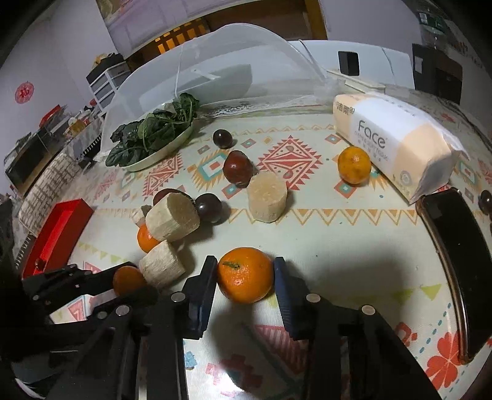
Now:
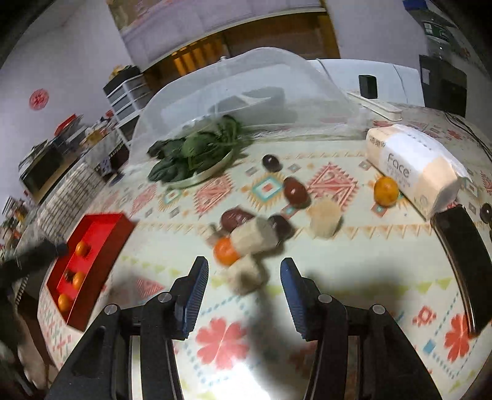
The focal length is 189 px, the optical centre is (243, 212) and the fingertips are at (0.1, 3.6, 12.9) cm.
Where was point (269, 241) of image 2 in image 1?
[189, 225]
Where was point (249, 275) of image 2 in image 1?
[165, 263]
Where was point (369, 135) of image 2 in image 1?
[336, 102]
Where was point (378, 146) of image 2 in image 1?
[346, 113]
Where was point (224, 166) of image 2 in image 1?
[179, 146]
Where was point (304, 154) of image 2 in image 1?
[264, 128]
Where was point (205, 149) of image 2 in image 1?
[156, 128]
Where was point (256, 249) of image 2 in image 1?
[172, 233]
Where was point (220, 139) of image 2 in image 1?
[176, 118]
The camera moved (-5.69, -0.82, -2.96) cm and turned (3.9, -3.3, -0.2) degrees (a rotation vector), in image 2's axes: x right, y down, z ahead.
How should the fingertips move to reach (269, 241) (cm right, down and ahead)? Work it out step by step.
Same point in image 1: (189, 225)
Lens distortion: small
With the camera's turn undone = (189, 225) rotated by (-3.9, 3.3, 0.2) degrees = (200, 238)
Parallax in x = 200 − 269 = -69 px
Pixels from centre = 200 − 243 = -43 px
Depth = (focal length × move right − pixels from centre × move ahead) / parallax = (189 × (-5.69) − (-43) × (-2.96)) / (-69) = (-1075.41 − 127.28) / (-69) = -1202.69 / (-69) = 17.4 cm
Right of the camera = (x − centre x) × depth / focal length = (269 − 243) × 17.4 / 189 = 2.4 cm
Down from the camera = (y − centre y) × depth / focal length = (241 − 212) × 17.4 / 189 = 2.7 cm
Offset = (right, down, depth) − fingertips = (2.4, 2.7, 17.4) − (0.1, 3.6, 12.9) = (2.3, -0.9, 4.5) cm
If I closed now, would that point be between the fingertips? no
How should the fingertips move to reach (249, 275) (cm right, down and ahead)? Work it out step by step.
Same point in image 1: (165, 263)
Lens distortion: too large to triangulate
Depth ≈ 15.8 cm
Right of the camera = (x − centre x) × depth / focal length = (249 − 243) × 15.8 / 189 = 0.5 cm
Down from the camera = (y − centre y) × depth / focal length = (275 − 212) × 15.8 / 189 = 5.3 cm
Offset = (right, down, depth) − fingertips = (0.5, 5.3, 15.8) − (0.1, 3.6, 12.9) = (0.4, 1.7, 2.9) cm
If I closed now, would that point be between the fingertips? no
